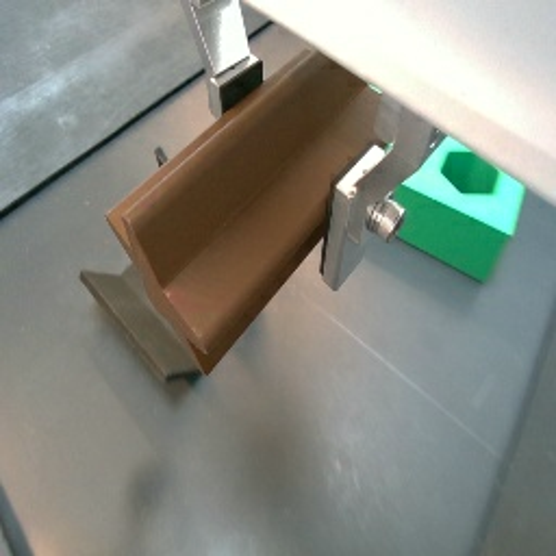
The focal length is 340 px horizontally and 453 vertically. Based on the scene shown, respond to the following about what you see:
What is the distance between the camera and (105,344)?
301 millimetres

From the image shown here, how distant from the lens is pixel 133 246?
99mm

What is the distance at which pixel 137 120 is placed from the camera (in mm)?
470

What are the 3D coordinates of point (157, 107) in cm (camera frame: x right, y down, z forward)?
(-16.4, -18.3, 48.3)

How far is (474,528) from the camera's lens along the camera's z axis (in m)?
0.22

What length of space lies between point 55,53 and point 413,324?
1.575ft

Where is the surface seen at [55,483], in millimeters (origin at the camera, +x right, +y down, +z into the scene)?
(-160, 114, 248)

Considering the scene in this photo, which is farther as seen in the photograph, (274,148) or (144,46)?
(144,46)

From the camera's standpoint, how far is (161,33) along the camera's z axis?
1.610 ft

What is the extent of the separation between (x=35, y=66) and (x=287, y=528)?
475 millimetres

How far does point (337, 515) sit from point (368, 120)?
19.2 centimetres

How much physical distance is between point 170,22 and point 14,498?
0.48m

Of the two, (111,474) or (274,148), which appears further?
(111,474)

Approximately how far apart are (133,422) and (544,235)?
404 mm

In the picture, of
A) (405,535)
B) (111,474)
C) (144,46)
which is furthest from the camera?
(144,46)

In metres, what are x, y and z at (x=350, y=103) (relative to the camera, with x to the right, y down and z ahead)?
(0.033, -0.056, 0.143)

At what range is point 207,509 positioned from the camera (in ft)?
0.77

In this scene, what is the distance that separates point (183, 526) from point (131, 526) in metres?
0.04

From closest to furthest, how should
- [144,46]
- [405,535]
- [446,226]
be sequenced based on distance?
[405,535] → [446,226] → [144,46]

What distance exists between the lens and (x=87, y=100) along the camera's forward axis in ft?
1.42

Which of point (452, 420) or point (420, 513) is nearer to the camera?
point (420, 513)

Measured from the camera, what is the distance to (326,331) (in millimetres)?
296

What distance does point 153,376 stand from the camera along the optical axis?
284 mm
